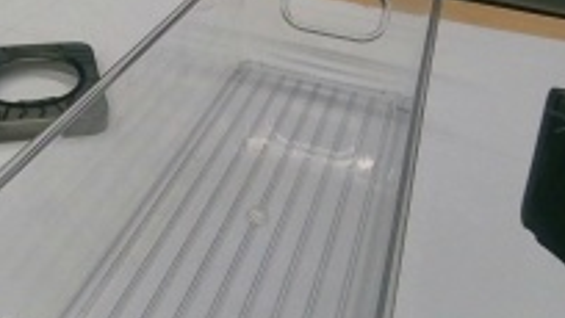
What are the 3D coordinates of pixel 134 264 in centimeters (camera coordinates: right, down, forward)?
(-5.6, 4.0, 22.6)

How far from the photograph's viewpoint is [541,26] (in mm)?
483

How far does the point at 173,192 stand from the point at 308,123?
0.088 metres

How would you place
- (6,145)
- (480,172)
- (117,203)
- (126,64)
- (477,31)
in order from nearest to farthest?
1. (126,64)
2. (117,203)
3. (6,145)
4. (480,172)
5. (477,31)

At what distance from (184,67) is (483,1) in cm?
163.1

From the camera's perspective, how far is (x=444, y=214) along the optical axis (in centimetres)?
27.7

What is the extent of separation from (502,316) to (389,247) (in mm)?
113

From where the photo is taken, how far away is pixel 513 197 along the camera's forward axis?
292 mm

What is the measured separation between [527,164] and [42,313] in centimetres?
23.4

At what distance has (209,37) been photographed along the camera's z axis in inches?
11.14

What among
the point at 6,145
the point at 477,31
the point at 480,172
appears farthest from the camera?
the point at 477,31

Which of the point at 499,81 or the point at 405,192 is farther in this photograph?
the point at 499,81

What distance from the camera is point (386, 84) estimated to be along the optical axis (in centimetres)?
34.3

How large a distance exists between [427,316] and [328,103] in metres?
0.133

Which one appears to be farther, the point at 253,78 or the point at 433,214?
the point at 253,78

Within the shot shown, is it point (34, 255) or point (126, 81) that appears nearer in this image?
point (34, 255)

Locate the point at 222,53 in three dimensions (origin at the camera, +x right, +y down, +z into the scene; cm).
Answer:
(-3.2, -5.6, 31.6)

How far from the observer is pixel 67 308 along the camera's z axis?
8.10 inches

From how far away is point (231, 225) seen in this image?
250 millimetres

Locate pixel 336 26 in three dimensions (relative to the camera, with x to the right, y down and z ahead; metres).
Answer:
(0.028, -0.071, 0.326)

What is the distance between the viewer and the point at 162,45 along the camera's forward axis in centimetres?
22.8

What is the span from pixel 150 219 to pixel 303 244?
62mm

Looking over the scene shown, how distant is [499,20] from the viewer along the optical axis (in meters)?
0.488
